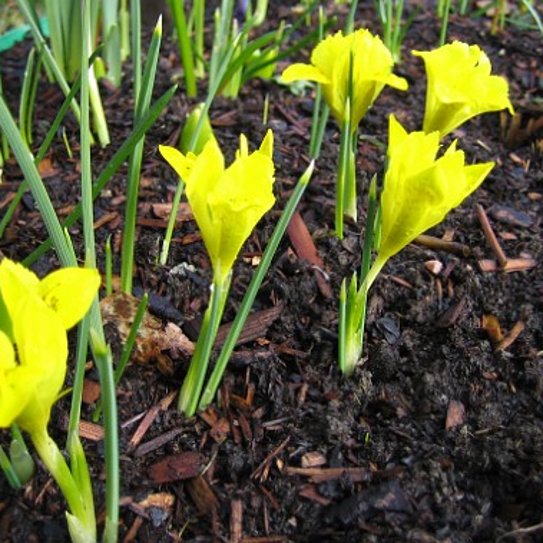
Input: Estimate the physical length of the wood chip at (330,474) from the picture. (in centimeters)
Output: 2.9
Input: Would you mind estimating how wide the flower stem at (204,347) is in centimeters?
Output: 0.5
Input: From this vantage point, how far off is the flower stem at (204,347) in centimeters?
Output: 38.0
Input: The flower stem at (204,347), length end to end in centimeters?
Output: 4.8
